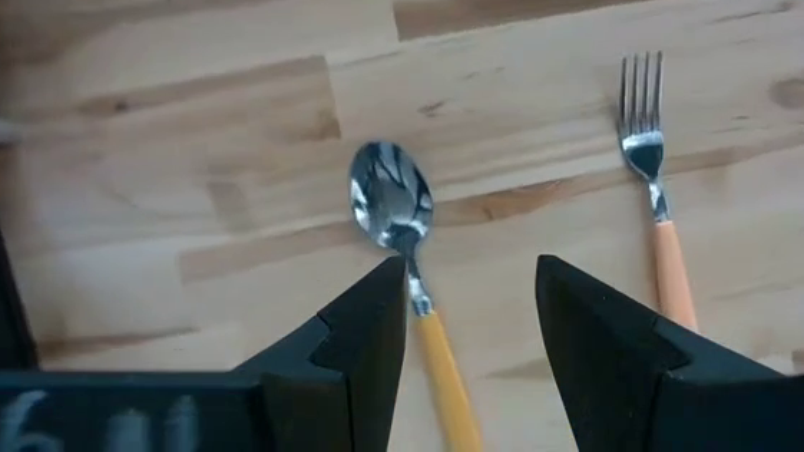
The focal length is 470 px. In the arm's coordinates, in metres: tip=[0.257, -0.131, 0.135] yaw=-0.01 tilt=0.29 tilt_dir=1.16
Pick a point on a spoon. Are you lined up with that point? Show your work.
Spoon: at (389, 187)
Where the gripper would land: (423, 210)
Offset right in the picture: about -0.018 m
Offset up in the picture: about 0.013 m
Picture right, in the arm's axes = (cos(yaw), sin(yaw)) = (cos(-0.01), sin(-0.01)) = (1.000, -0.010)
Picture up, in the arm's axes = (-sin(yaw), cos(yaw)) = (0.010, 1.000)
Move = offset right * picture right + offset up * picture up = -0.018 * (1.000, -0.010) + 0.013 * (0.010, 1.000) = (-0.018, 0.013) m
New position = tip + move = (0.257, -0.131) + (-0.018, 0.013) = (0.239, -0.118) m
Distance to move = sqrt((-0.018)^2 + 0.013^2) = 0.022 m
Lined up (within 0.02 m)? 0.022 >= 0.02, so no
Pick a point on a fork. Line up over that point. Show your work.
Fork: at (639, 83)
Where the gripper would land: (423, 210)
Offset right in the picture: about 0.123 m
Offset up in the picture: about 0.070 m
Picture right, in the arm's axes = (cos(yaw), sin(yaw)) = (cos(-0.01), sin(-0.01)) = (1.000, -0.010)
Picture up, in the arm's axes = (-sin(yaw), cos(yaw)) = (0.010, 1.000)
Move = offset right * picture right + offset up * picture up = 0.123 * (1.000, -0.010) + 0.070 * (0.010, 1.000) = (0.124, 0.069) m
New position = tip + move = (0.257, -0.131) + (0.124, 0.069) = (0.381, -0.062) m
Distance to move = sqrt(0.124^2 + 0.069^2) = 0.142 m
Lined up before the move (within 0.02 m)? 0.142 >= 0.02, so no
